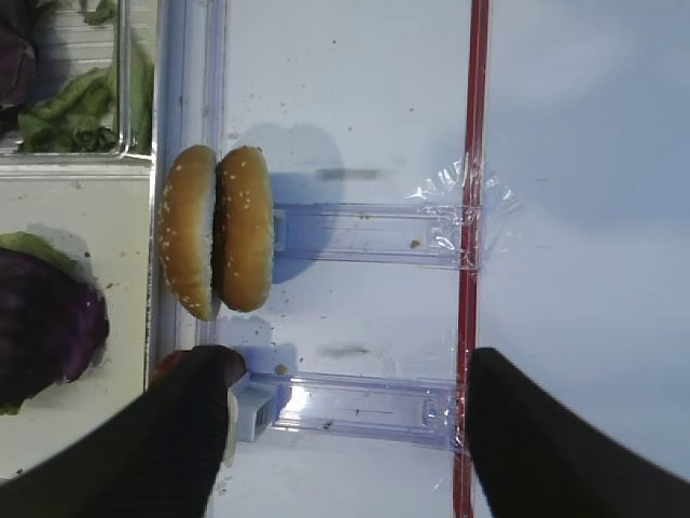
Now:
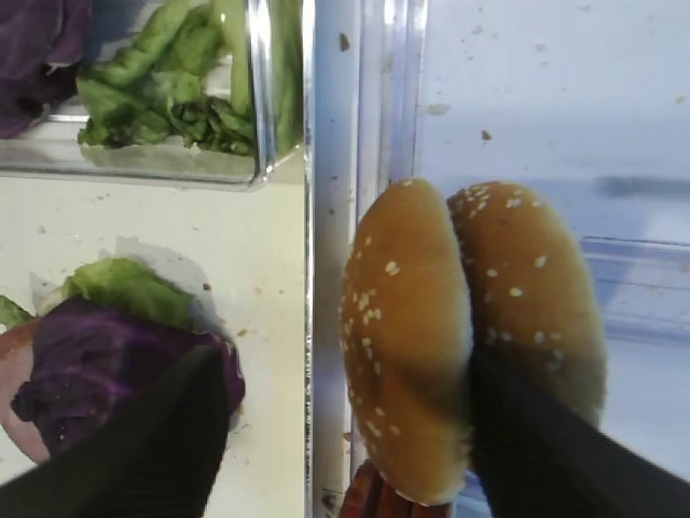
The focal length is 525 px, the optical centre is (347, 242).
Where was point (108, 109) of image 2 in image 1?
[35, 131]
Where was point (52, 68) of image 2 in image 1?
[4, 107]
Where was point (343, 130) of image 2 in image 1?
[181, 148]
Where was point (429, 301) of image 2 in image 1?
[186, 176]
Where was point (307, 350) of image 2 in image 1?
[149, 274]
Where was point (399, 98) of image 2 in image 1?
[212, 130]
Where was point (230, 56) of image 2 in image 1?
[114, 106]
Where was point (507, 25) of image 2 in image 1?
[265, 93]
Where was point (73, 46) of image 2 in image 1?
[19, 94]
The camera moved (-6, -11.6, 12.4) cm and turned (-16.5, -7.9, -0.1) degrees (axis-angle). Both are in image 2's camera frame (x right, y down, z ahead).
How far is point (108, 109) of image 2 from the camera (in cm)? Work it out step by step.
Same point in image 1: (35, 131)
Lens distortion: small
Without the rotation = (35, 131) rotated by (16.5, 7.9, 0.1) degrees = (100, -28)
Shift in y = -28 - 109 = -137 px
Pixels from centre = -28 - 242 = -270 px
Depth = (focal length · move down - pixels from centre · move ahead) / shift = (525 · (-11.6) - (-270) · 12.4) / (-137) = (-6090 - (-3348)) / (-137) = -2742 / (-137) = 20.0 cm
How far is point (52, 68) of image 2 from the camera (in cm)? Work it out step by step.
Same point in image 1: (4, 107)
Lens distortion: small
Without the rotation = (4, 107) rotated by (16.5, 7.9, 0.1) degrees = (66, -54)
Shift in y = -54 - 68 = -122 px
Pixels from centre = -54 - 242 = -296 px
Depth = (focal length · move down - pixels from centre · move ahead) / shift = (525 · (-11.6) - (-296) · 12.4) / (-122) = (-6090 - (-3670.4)) / (-122) = -2419.6 / (-122) = 19.8 cm
